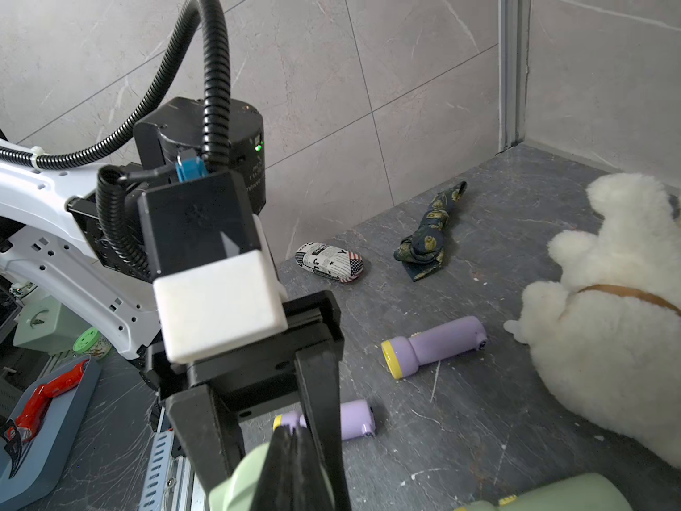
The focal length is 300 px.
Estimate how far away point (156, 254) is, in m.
0.080
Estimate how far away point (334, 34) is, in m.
0.547
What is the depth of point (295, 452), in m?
0.083
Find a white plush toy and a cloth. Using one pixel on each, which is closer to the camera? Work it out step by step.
White plush toy: pixel (620, 328), depth ≈ 24.1 cm
Cloth: pixel (420, 250), depth ≈ 49.2 cm
Comparison: 24.1 < 49.2
Answer: white plush toy
